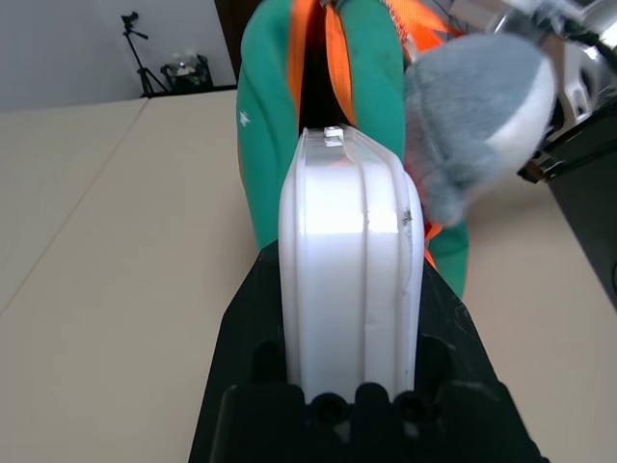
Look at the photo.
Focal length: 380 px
For my depth test, please say which of the spot at pixel <92, 148> and the pencil case at <351, 261> is the farther object. -> spot at pixel <92, 148>
Need depth of the spot at pixel <57, 302> from the camera. [cm] Digits only. -> 37.5
How far does the spot at pixel <508, 93> lie from the point of view of this shot, in cm? Digits only. -> 16.1
